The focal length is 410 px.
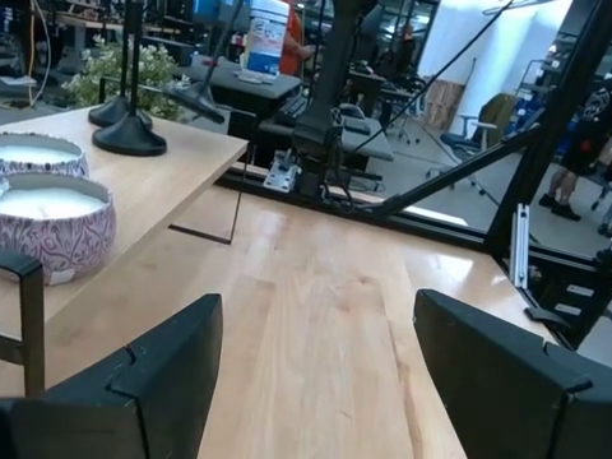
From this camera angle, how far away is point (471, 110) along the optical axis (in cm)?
490.5

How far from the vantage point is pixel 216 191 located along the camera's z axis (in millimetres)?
735

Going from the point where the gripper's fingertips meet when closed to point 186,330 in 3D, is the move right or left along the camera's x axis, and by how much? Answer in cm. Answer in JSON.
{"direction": "left", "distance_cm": 2.6}

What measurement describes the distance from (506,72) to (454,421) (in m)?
5.351

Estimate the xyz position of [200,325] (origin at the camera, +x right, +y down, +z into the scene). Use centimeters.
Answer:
(-2.2, 2.0, 8.4)

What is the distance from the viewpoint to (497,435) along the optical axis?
7.5 centimetres

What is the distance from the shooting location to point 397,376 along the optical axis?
412mm

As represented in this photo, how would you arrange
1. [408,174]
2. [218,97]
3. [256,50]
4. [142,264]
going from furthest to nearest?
1. [408,174]
2. [256,50]
3. [218,97]
4. [142,264]

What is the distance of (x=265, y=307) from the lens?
1.505ft

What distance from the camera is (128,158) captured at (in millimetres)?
355

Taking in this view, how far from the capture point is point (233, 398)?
0.333 metres

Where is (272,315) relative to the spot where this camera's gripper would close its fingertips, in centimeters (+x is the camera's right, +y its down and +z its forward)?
(-4.0, 7.3, 33.7)

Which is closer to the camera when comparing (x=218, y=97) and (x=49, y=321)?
(x=49, y=321)

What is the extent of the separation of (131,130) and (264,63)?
900 millimetres

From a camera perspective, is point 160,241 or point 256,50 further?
point 256,50

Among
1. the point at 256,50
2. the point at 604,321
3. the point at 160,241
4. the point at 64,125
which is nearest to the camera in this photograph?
the point at 64,125

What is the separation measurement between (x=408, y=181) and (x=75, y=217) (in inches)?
164.46

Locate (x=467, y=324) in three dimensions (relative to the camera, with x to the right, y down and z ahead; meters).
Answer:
(0.032, 0.019, 0.084)

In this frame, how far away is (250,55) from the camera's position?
1181 mm

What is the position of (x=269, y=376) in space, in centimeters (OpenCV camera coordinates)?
(-3.3, 13.2, 36.6)

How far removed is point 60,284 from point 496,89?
5.316 metres

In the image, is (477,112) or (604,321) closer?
(604,321)

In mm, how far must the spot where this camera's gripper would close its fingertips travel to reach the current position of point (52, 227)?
122

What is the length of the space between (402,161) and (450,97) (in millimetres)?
1015

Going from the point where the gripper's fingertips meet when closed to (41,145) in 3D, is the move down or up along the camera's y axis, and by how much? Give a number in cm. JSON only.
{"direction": "up", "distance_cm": 7.2}

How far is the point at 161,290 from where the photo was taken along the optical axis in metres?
0.435
